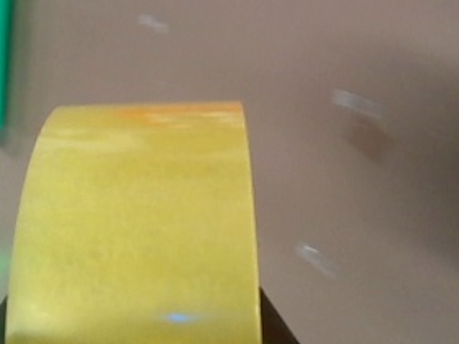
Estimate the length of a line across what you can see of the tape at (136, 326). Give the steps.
Actual span ≈ 5.0 cm
Edges: (10, 289), (258, 289)
Span in the image = 258 - 10 = 248 px
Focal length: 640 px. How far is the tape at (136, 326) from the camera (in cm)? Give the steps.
Depth = focal length * actual span / span in the image = 640 * 5.0 / 248 = 12.9 cm
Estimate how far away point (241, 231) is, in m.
0.129
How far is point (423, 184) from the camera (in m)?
0.413
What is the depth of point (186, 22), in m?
0.543
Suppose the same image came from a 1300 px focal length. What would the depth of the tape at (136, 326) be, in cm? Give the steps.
Depth = focal length * actual span / span in the image = 1300 * 5.0 / 248 = 26.2 cm
